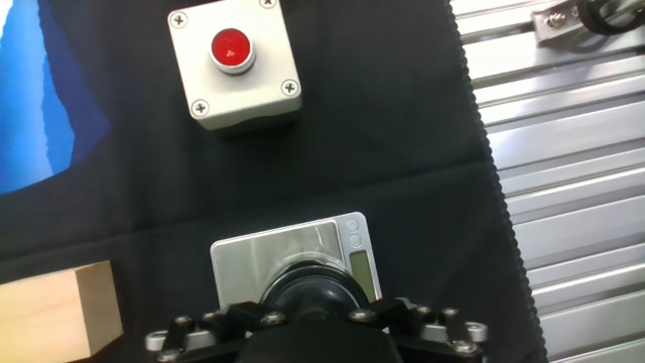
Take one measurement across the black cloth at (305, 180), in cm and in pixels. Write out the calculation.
True size ≈ 37.4 cm
Endpoints: (45, 180), (497, 180)
Size in the image = 497 − 45 = 452 px
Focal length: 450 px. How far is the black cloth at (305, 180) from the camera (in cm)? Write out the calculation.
Depth = focal length × true size ÷ size in the image = 450 × 37.4 ÷ 452 = 37.2 cm
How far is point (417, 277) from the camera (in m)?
0.381
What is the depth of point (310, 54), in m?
0.390
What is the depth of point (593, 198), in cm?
39.7
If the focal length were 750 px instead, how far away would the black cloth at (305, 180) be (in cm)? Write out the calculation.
Depth = focal length × true size ÷ size in the image = 750 × 37.4 ÷ 452 = 62.1 cm
